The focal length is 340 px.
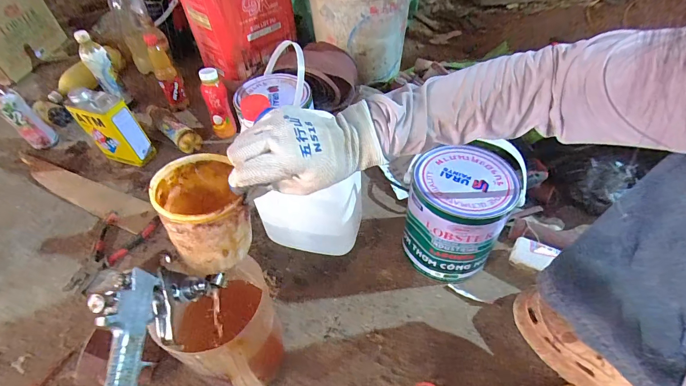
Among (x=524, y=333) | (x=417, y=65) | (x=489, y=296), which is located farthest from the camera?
(x=417, y=65)

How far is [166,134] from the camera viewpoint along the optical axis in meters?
0.91

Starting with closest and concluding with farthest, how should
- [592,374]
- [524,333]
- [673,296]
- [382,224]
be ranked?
1. [673,296]
2. [592,374]
3. [524,333]
4. [382,224]

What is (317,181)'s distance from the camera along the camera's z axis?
0.31m

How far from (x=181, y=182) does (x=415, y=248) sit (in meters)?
0.41

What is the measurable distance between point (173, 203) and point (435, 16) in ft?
4.50

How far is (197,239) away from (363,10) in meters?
0.77

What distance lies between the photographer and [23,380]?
0.55m

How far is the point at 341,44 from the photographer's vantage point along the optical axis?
3.104 feet

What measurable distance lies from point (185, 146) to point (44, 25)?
96.7 centimetres

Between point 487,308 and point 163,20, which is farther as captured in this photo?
point 163,20

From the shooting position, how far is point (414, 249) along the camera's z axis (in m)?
0.61

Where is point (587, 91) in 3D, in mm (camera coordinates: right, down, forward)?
(200, -83, 278)

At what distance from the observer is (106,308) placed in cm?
29.7

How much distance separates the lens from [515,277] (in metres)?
0.62

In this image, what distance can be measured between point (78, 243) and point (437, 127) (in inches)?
30.79

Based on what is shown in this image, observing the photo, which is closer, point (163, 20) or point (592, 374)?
point (592, 374)

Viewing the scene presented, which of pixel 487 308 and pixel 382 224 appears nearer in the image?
pixel 487 308

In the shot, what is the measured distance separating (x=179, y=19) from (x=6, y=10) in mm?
561

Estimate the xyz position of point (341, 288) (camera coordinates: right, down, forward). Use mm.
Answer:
(-3, 176, 624)

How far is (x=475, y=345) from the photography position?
54.7cm

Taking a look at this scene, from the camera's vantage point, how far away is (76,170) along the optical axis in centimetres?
86.7

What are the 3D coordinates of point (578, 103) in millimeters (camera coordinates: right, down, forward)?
(202, -77, 292)
